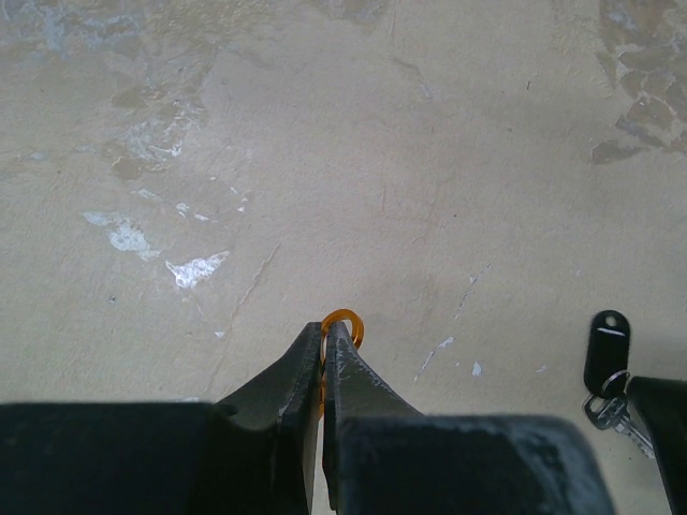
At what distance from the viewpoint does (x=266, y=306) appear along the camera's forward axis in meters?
0.214

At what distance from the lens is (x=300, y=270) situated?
8.57 inches

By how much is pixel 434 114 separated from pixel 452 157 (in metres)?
0.027

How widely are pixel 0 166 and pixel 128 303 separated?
0.305 ft

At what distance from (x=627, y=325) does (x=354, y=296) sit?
158 mm

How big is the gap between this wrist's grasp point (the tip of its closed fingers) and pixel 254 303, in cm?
7.6

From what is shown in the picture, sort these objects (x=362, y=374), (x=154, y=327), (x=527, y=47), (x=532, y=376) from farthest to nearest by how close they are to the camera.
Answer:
1. (x=527, y=47)
2. (x=532, y=376)
3. (x=154, y=327)
4. (x=362, y=374)

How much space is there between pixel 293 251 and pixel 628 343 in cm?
19.6

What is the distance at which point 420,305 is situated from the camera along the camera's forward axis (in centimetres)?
22.3

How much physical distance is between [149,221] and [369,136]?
124 millimetres

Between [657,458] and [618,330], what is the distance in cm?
6.6

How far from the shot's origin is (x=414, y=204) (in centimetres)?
22.9

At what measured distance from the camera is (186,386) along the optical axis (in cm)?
20.5

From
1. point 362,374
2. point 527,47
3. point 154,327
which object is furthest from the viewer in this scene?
point 527,47

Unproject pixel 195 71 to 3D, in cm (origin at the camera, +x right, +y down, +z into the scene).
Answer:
(-8.2, -10.2, 22.2)

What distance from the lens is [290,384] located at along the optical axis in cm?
8.8

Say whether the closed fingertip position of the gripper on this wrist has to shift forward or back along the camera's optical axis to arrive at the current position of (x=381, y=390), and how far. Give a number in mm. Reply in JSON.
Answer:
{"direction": "back", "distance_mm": 63}

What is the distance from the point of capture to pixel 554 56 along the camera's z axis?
249 mm

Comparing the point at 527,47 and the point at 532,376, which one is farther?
the point at 527,47

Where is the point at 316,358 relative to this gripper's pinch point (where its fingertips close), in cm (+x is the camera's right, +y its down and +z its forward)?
(0.0, 0.0, -4.3)

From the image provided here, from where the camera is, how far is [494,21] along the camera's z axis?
24.7cm

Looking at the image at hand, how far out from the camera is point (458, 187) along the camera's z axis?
0.764 feet

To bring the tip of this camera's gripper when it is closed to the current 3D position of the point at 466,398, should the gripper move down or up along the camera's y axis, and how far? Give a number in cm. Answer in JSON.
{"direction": "down", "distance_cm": 4.8}

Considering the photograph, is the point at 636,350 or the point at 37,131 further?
the point at 636,350

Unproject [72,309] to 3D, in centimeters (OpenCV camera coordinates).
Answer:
(-13.5, 2.4, 20.2)

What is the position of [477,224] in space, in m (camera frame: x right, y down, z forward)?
(0.071, -0.020, 0.232)

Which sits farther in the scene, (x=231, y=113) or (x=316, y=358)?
(x=231, y=113)
